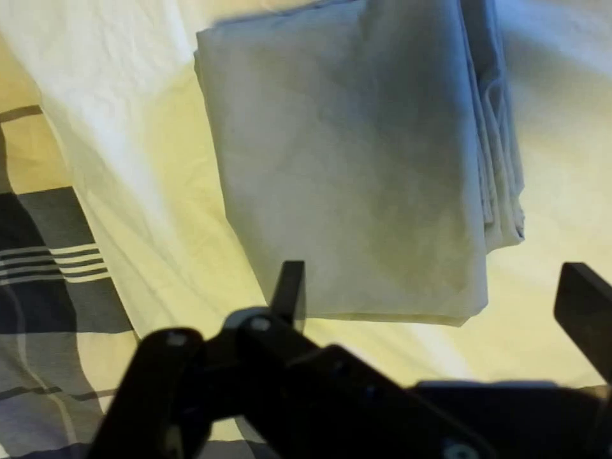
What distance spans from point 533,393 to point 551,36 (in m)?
0.252

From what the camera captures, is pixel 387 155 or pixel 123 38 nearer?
pixel 387 155

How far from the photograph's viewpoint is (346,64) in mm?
293

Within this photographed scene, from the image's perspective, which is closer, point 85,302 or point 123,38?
point 123,38

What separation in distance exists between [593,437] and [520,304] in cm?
29.0

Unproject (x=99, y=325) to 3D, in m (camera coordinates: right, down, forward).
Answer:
(-0.222, 0.104, 0.524)

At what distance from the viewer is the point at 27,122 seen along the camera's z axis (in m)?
0.486

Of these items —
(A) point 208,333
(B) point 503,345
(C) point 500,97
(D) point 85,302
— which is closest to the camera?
(C) point 500,97

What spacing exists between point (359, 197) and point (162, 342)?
21.5 cm

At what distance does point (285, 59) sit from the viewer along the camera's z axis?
304mm

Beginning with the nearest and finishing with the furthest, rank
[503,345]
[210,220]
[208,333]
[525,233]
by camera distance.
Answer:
[525,233] < [503,345] < [210,220] < [208,333]

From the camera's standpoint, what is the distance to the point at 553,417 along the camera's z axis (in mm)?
84

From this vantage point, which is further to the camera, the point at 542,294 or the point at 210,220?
the point at 210,220

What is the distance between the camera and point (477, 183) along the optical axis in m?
0.270

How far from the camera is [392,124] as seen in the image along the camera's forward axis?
0.944ft

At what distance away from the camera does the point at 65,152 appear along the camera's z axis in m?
0.436

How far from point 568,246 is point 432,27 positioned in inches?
6.75

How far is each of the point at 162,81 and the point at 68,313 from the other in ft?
1.027

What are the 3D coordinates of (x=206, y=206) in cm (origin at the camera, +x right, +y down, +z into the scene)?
(-8.0, -1.9, 38.5)

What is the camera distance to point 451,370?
375 mm

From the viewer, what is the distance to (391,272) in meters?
0.305

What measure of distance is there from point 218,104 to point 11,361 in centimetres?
45.0

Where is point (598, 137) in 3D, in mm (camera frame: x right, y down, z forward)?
(181, -57, 278)
